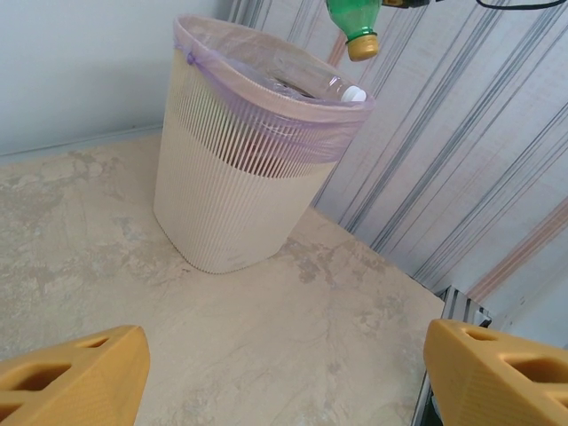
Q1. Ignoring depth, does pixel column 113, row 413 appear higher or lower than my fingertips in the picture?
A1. Lower.

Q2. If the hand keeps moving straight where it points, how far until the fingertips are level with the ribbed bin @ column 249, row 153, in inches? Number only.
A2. 12.3

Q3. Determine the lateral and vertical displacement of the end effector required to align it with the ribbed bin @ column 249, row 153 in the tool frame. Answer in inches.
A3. 1.5 left; 1.7 down

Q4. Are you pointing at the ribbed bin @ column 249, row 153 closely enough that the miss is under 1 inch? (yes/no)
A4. No.

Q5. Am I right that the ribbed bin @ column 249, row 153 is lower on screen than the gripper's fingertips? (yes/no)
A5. No.

